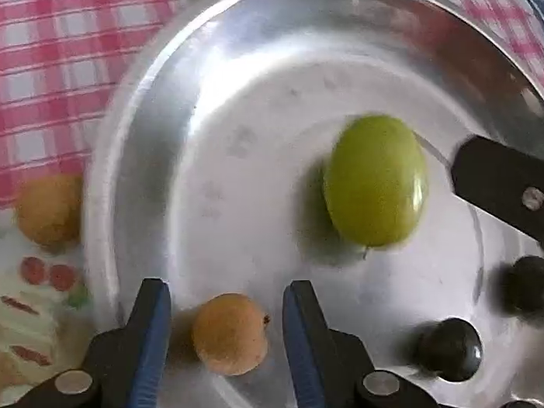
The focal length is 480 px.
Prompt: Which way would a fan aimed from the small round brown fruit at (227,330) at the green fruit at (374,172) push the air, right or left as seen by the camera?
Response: Right.

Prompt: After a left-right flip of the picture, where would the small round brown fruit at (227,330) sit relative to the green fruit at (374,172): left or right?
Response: Right.

